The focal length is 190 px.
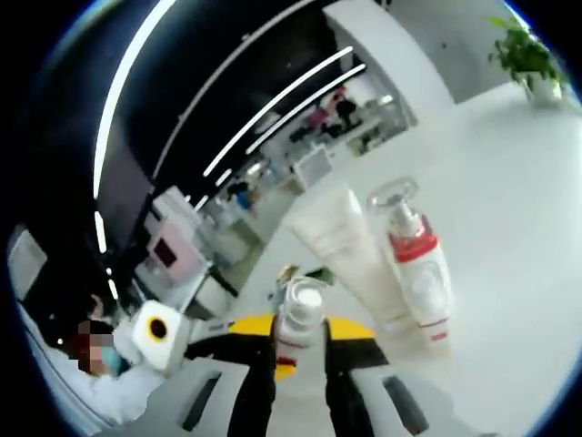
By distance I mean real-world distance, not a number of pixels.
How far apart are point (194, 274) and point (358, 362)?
73.9 centimetres

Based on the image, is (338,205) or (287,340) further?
(338,205)

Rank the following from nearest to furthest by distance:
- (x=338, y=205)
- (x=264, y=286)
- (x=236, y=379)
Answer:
(x=236, y=379)
(x=338, y=205)
(x=264, y=286)

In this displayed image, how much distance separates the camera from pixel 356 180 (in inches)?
28.53

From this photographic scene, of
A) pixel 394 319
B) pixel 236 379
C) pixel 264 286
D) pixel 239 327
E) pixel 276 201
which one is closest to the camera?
pixel 236 379

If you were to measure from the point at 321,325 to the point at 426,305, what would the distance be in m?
0.073

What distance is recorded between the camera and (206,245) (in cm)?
360.0

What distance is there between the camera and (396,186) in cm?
47.5

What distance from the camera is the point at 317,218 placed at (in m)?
0.145

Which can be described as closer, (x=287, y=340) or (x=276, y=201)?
(x=287, y=340)

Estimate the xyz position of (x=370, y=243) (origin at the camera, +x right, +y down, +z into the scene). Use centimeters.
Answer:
(5.3, 1.3, 14.3)

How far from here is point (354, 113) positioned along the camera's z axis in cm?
320.6

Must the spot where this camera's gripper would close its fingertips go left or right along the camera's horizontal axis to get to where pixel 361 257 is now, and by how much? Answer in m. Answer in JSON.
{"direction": "right", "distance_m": 0.036}

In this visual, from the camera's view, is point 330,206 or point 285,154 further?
point 285,154

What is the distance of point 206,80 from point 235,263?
3.393 metres

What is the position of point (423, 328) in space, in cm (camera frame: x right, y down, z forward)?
(9.5, 8.0, 11.4)

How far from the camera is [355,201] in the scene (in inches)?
5.29

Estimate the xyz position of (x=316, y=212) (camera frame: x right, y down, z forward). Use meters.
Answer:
(0.011, -0.010, 0.143)

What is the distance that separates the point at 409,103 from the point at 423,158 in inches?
93.14

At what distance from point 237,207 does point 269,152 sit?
1.444m

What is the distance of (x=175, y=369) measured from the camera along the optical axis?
12.5 centimetres

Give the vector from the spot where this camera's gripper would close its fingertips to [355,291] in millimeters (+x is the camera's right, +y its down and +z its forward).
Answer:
(37, 5, 40)

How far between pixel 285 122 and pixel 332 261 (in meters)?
4.007

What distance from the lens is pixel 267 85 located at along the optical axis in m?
3.033

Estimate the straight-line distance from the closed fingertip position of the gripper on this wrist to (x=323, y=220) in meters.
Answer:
0.062

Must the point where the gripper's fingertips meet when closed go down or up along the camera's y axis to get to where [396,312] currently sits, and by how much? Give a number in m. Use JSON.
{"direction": "down", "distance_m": 0.035}

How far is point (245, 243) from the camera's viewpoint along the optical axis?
353.4 centimetres
